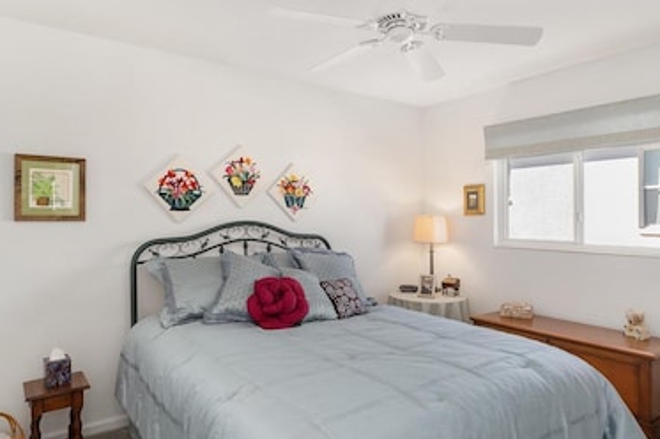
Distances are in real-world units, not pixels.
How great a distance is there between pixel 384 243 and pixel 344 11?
2391 millimetres

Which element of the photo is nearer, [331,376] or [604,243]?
[331,376]

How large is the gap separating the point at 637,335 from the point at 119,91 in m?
3.76

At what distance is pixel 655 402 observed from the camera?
274cm

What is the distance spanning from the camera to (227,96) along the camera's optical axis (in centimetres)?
369

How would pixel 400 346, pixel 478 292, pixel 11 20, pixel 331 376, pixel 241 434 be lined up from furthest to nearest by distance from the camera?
pixel 478 292 > pixel 11 20 > pixel 400 346 > pixel 331 376 > pixel 241 434

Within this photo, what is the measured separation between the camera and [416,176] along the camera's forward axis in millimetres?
4815

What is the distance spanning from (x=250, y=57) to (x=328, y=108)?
3.09 ft

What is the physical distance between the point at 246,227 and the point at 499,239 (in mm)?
2179

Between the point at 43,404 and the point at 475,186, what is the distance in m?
3.54

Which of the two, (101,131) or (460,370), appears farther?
(101,131)

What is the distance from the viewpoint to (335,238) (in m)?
4.23

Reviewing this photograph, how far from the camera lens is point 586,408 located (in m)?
2.03

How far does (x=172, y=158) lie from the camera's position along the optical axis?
3.46 metres

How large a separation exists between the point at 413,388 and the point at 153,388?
1353mm

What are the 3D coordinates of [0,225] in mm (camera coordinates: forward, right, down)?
(2912, -1900, 36)

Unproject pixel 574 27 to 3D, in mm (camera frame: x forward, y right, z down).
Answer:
(2832, 1503, -1177)

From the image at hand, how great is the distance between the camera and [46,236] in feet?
9.98

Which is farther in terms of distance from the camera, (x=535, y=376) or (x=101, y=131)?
(x=101, y=131)

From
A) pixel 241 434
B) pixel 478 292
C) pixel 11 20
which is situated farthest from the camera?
pixel 478 292

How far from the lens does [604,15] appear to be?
2656mm

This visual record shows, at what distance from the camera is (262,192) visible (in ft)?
12.6

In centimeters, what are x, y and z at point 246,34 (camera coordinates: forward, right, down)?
(306, -51, -117)
